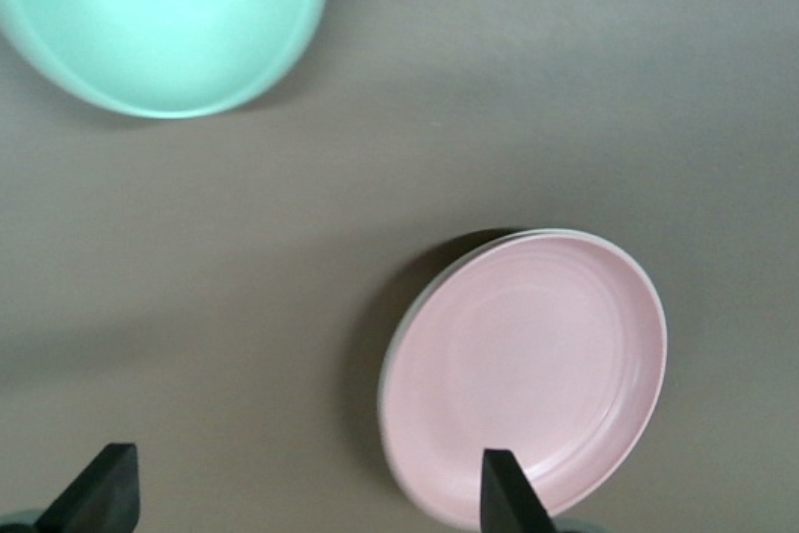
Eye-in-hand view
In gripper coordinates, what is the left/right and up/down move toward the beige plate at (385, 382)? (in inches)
1.3 in right, 1.0 in down

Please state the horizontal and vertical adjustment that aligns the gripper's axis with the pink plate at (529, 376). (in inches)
5.1 in right, 1.3 in down

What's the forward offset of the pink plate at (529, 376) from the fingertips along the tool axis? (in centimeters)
21.2 cm

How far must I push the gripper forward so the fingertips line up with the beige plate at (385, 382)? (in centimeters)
17.5 cm

